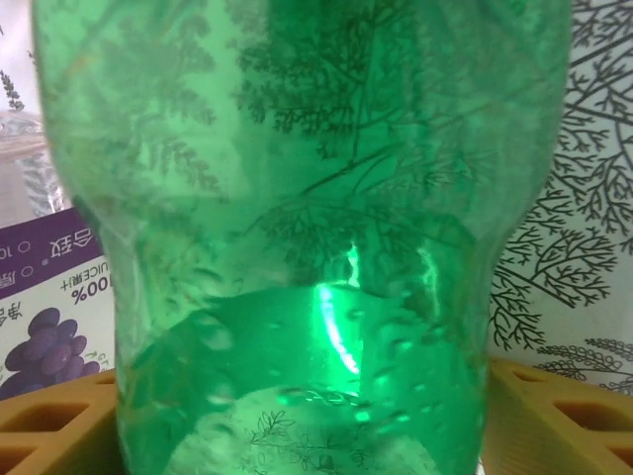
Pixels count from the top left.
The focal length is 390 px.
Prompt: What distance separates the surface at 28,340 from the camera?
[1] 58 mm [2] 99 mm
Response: 2

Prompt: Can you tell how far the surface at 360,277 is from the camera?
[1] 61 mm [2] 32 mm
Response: 1

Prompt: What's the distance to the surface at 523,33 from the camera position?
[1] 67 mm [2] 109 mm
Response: 1

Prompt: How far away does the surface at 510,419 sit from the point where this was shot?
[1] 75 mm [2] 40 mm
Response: 1

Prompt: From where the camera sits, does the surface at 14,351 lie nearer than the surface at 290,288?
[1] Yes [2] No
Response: 2

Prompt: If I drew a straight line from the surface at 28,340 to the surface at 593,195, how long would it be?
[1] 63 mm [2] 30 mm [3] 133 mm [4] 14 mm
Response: 3

